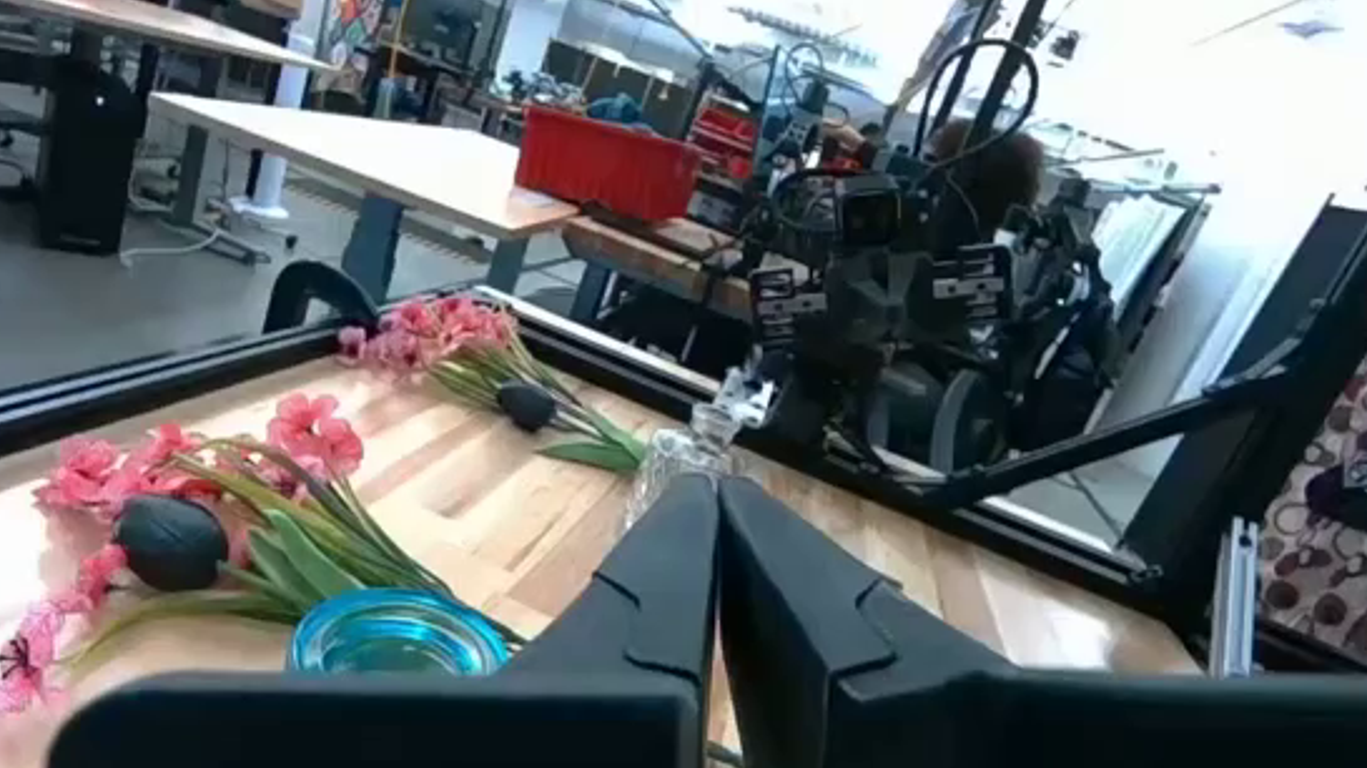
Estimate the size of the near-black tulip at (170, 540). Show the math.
True size ≈ 4.0 cm
Edge pixels: (170, 495), (170, 591)
Size in pixels = 591 - 495 = 96 px
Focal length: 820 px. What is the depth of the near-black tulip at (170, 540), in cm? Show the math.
Depth = focal length * true size / size in pixels = 820 * 4.0 / 96 = 34.2 cm
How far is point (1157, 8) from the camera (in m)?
4.643
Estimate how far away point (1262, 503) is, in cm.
69.2
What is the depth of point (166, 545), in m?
0.338
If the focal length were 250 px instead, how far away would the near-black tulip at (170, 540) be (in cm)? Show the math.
Depth = focal length * true size / size in pixels = 250 * 4.0 / 96 = 10.4 cm
